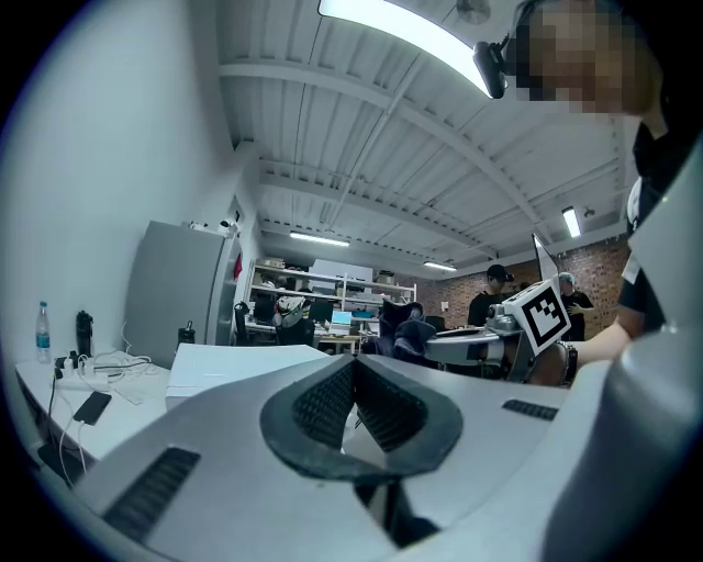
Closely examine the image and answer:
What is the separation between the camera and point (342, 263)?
4362mm

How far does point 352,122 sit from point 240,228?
66.74 inches

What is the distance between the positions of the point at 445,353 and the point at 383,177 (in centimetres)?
236.0

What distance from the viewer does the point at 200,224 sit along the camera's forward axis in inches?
45.82

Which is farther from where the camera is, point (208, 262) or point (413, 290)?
point (413, 290)

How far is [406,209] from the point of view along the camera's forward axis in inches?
104.43

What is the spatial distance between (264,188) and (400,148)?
80.60 inches

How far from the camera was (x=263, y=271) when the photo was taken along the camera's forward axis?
3.275 metres

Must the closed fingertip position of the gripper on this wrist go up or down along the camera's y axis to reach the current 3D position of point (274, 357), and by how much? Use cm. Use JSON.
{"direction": "down", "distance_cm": 20.2}

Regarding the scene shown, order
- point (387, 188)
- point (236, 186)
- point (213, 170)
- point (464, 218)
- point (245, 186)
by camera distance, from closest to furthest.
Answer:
point (213, 170), point (236, 186), point (245, 186), point (387, 188), point (464, 218)

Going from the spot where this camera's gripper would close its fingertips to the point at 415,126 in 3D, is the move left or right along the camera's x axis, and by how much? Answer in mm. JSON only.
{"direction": "right", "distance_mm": 614}

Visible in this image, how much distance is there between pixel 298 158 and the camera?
5.897 feet

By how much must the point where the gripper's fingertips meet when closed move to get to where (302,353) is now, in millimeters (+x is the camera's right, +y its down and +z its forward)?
(-182, 220, 423)

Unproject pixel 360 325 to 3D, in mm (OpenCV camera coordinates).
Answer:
(182, 1110, 3583)

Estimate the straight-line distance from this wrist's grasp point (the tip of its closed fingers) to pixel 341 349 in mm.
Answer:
3484

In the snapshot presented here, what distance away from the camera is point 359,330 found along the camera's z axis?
3.439 m

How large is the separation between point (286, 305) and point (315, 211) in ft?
6.876

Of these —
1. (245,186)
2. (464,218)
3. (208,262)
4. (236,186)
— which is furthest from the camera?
(464,218)

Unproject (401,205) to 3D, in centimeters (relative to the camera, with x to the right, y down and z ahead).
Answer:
(81.3, -116.4, 258.7)

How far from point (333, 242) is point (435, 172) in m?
2.107

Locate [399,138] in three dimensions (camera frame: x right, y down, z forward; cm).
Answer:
(49.2, -144.6, 142.7)

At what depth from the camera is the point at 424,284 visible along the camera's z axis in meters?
5.570

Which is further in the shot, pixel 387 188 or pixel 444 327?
pixel 387 188

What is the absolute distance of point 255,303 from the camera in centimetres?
281.5

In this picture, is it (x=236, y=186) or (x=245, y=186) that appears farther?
(x=245, y=186)

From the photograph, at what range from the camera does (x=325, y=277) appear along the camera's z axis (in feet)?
11.880

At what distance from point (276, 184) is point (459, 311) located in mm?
5332
